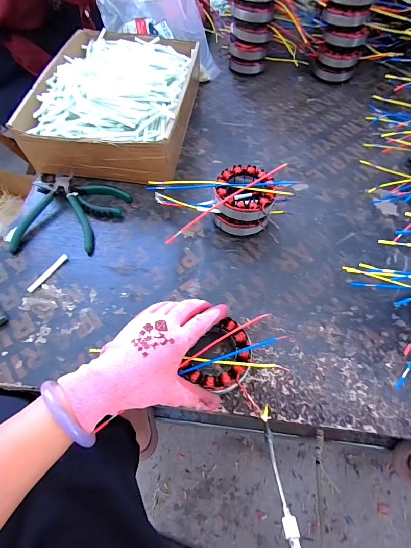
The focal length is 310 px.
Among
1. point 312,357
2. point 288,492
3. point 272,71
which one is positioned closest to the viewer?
point 312,357

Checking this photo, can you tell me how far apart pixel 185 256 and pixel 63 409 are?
246mm

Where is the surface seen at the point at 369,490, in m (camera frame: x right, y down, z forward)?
(0.394, 0.519, 0.762)

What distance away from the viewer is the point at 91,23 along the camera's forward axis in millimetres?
689

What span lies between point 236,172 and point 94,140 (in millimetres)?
205

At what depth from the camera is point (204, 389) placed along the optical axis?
1.074 ft

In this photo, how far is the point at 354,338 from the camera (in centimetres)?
38.5

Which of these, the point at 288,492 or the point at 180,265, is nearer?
the point at 180,265

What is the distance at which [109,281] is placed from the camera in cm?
42.4

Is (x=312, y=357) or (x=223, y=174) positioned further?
(x=223, y=174)

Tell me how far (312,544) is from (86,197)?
34.46 inches

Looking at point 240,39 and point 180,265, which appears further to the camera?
point 240,39

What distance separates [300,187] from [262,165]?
0.079 meters

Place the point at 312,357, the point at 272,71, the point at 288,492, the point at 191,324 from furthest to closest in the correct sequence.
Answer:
the point at 288,492
the point at 272,71
the point at 312,357
the point at 191,324

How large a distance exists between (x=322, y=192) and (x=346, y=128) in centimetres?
18.8

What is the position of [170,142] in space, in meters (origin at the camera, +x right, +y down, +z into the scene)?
(-0.051, -0.195, 0.452)

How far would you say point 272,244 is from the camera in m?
0.453

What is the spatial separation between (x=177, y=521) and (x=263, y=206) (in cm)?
76.6

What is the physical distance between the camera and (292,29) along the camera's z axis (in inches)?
24.18

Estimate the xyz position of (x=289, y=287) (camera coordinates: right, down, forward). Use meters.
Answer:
(0.114, 0.017, 0.421)

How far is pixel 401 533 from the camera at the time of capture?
2.355 feet

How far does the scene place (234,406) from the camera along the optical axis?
0.349m

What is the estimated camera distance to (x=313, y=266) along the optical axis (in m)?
0.436
